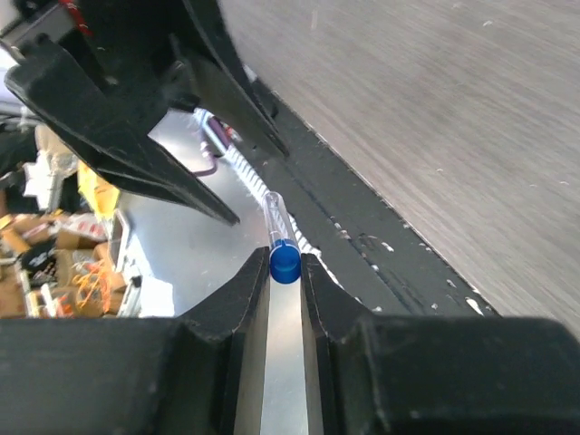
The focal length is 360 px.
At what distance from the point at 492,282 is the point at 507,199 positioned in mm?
69

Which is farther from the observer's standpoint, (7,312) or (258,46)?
(7,312)

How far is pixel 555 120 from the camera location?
26.0 cm

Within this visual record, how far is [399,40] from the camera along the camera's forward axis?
0.344 metres

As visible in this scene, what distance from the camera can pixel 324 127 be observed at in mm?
413

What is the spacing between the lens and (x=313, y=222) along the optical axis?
16.81 inches

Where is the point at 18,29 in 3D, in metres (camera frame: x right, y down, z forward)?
(-0.100, -0.069, 0.129)

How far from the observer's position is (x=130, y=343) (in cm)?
3.3

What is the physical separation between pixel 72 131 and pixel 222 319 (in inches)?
4.45

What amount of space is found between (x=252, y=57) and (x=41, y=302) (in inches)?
149.73

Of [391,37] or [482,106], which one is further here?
[391,37]

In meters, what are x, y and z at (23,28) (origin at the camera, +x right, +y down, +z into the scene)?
(-0.099, -0.069, 0.129)

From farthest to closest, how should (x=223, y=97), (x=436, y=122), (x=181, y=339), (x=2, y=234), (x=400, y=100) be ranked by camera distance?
(x=2, y=234) > (x=400, y=100) > (x=436, y=122) > (x=223, y=97) > (x=181, y=339)

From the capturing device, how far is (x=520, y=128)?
276 mm

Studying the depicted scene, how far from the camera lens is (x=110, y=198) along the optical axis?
2.797 ft

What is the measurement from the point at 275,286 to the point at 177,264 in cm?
27.0

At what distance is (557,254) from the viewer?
26.2 centimetres

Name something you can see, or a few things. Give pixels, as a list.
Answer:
- small clear tube [275, 220]
